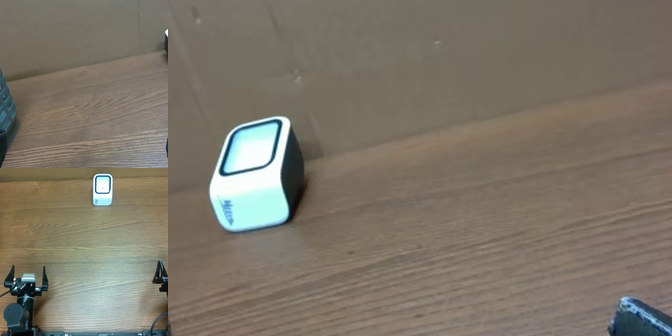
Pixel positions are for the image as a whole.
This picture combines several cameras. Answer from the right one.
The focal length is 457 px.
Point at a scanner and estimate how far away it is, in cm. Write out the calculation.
Position in the image: (257, 175)
Edge pixels: (210, 184), (303, 165)
Size in the image = √((303 − 210)² + (184 − 165)²) = 95 px
True size ≈ 11.4 cm
Depth = focal length × true size ÷ size in the image = 457 × 11.4 ÷ 95 = 54.8 cm
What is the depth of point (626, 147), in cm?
47.1
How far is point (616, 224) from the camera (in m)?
0.373
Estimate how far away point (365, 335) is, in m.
0.342
